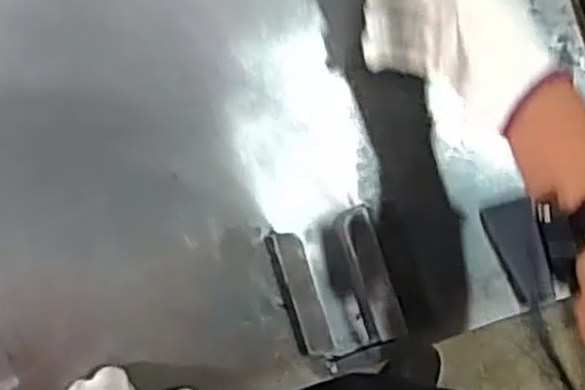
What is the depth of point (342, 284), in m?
0.676
